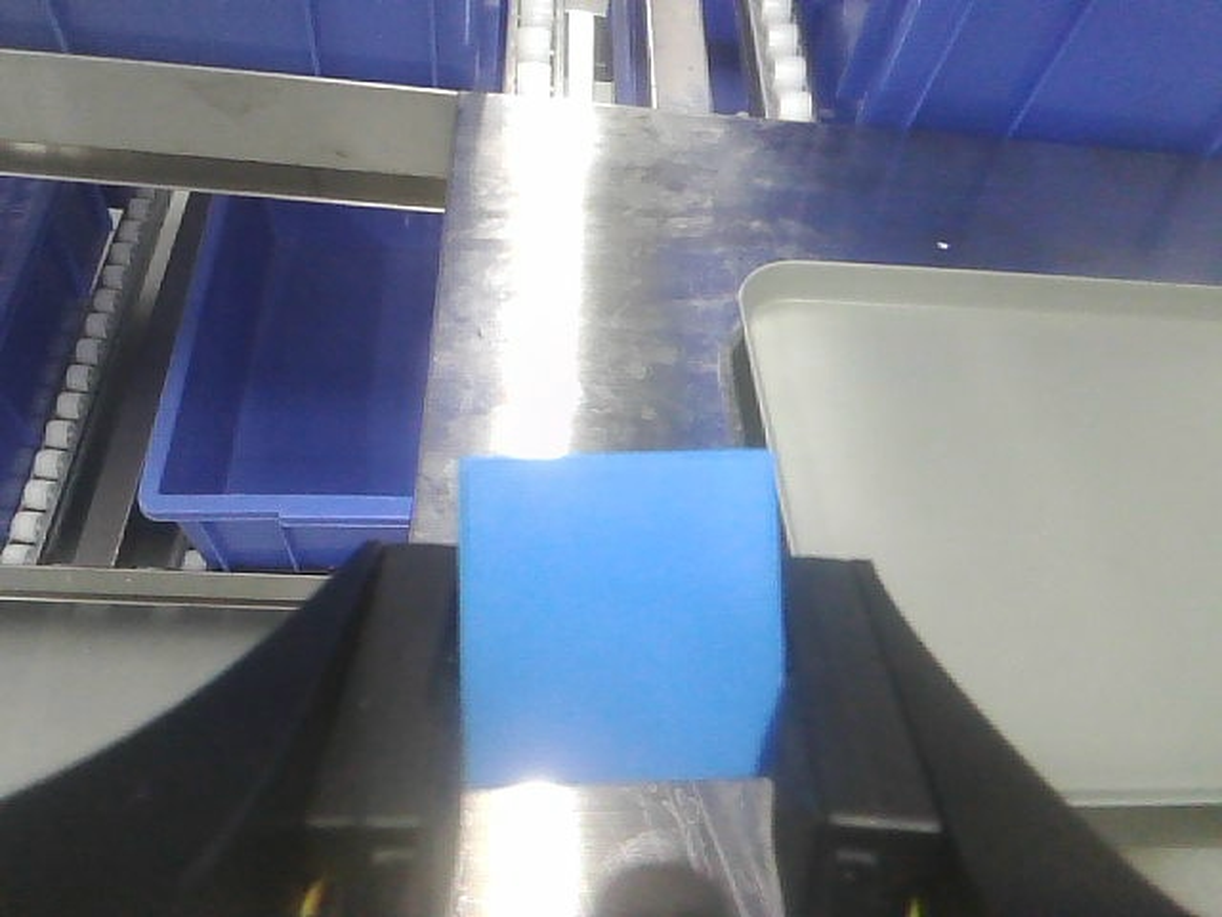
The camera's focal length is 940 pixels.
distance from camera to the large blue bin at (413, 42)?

Looks like 20.5 in.

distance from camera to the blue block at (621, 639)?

Looks like 3.9 in.

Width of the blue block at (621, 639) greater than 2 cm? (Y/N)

Y.

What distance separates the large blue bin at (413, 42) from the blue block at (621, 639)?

It comes to 19.2 in.

